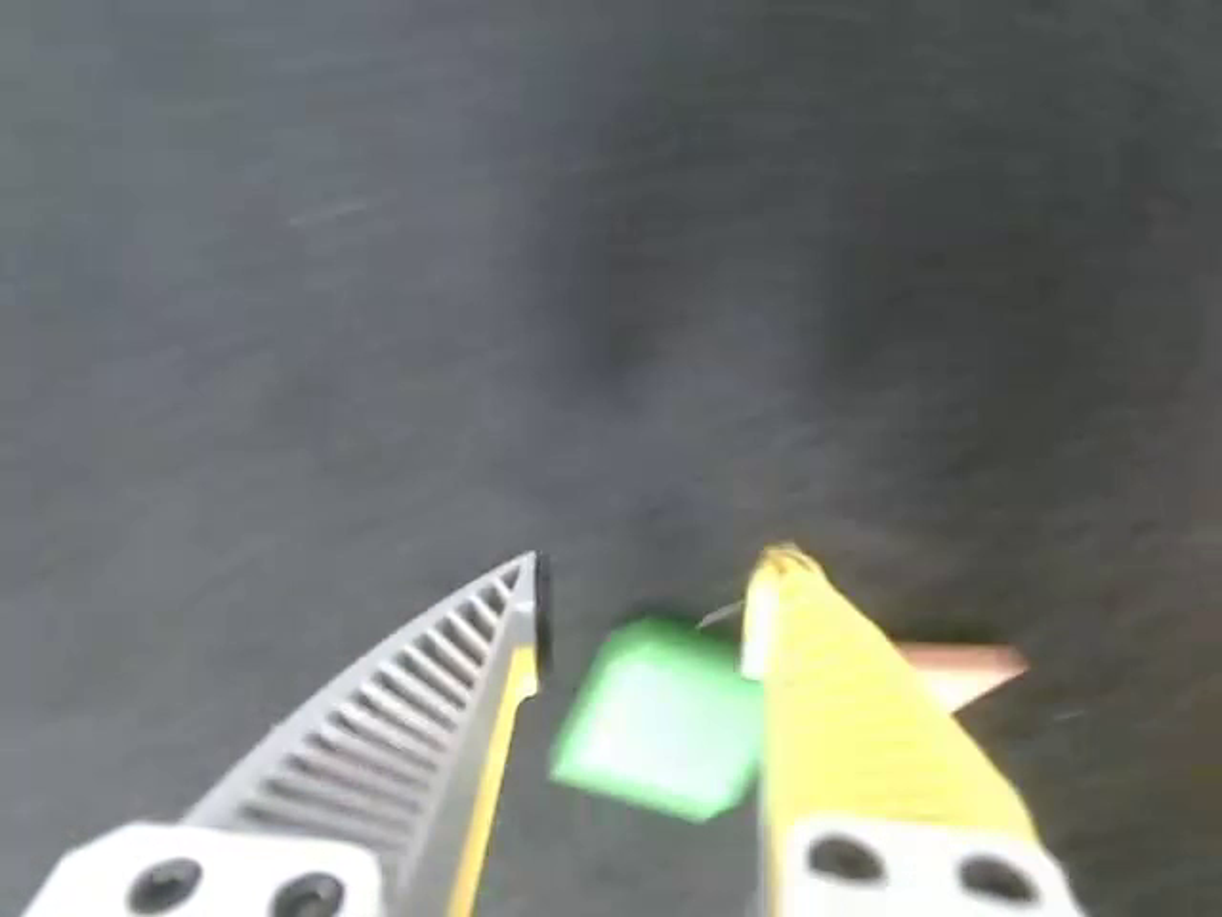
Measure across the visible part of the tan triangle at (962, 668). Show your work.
Actual span ≈ 1.2 cm
Endpoints: (961, 708), (963, 645)
Span in the image = √((963 − 961)² + (708 − 645)²) = 63 px
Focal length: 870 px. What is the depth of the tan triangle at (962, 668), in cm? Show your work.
Depth = focal length × actual span ÷ span in the image = 870 × 1.2 ÷ 63 = 16.6 cm
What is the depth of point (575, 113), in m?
0.13
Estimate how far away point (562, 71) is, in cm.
12.4
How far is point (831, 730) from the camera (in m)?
0.09
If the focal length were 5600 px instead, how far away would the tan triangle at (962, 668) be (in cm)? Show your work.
Depth = focal length × actual span ÷ span in the image = 5600 × 1.2 ÷ 63 = 106.7 cm
